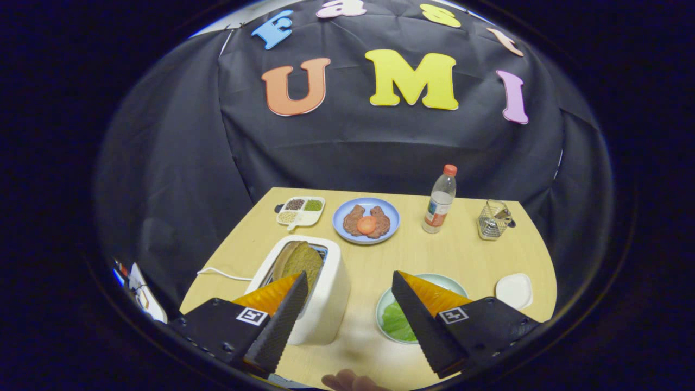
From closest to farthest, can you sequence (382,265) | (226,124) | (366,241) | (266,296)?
1. (266,296)
2. (382,265)
3. (366,241)
4. (226,124)

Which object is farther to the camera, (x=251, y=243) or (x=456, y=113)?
(x=456, y=113)

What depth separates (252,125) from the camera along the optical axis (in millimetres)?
655

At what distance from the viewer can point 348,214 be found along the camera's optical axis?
0.557 m

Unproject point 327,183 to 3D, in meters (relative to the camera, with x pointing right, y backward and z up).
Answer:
(-0.119, -0.826, 0.083)

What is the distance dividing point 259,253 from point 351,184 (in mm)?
528

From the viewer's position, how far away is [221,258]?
0.415m

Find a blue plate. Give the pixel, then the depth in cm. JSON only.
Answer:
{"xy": [366, 219], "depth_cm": 52.2}

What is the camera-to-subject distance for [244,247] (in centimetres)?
46.1

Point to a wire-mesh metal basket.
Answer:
(492, 219)

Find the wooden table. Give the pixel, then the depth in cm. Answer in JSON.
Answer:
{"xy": [478, 254], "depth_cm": 38.0}

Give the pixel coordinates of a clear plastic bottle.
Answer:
[440,201]

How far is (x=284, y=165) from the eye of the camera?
778 mm

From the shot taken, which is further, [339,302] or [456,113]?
[456,113]

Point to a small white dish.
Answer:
(513, 291)

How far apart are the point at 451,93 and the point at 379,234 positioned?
669 millimetres

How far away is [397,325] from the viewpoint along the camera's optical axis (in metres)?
0.235

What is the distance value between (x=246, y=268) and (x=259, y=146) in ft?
2.068

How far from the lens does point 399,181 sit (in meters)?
0.768

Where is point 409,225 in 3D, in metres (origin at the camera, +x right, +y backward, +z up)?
(0.178, -0.528, -0.094)

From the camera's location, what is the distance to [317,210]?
584mm

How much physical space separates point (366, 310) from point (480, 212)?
560 mm
